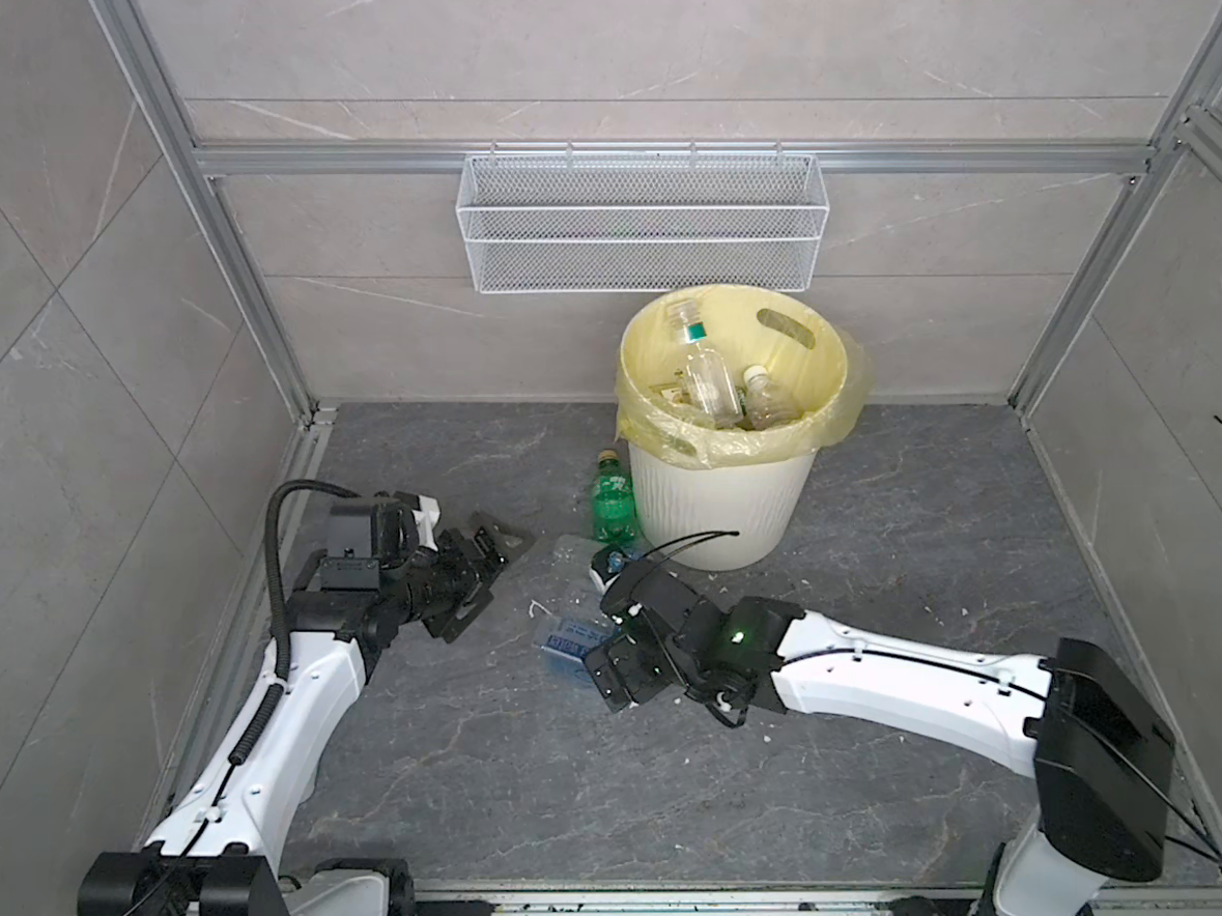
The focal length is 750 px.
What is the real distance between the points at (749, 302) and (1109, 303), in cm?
54.2
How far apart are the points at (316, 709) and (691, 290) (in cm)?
65.9
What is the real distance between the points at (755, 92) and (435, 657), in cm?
78.9
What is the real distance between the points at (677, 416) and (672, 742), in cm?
38.4
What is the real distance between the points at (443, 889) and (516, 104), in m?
0.89
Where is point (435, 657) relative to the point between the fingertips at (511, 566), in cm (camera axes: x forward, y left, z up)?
12.1, 11.4, -13.0
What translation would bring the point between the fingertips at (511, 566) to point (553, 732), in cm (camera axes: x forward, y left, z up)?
6.3, -4.0, -20.4
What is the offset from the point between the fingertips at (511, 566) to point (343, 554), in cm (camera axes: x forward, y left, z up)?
-19.0, 11.2, 3.4
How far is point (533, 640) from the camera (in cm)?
91.4
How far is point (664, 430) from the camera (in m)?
0.80
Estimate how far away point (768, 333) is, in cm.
97.4
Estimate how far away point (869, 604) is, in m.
1.00
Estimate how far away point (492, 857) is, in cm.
80.5
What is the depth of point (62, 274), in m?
0.75
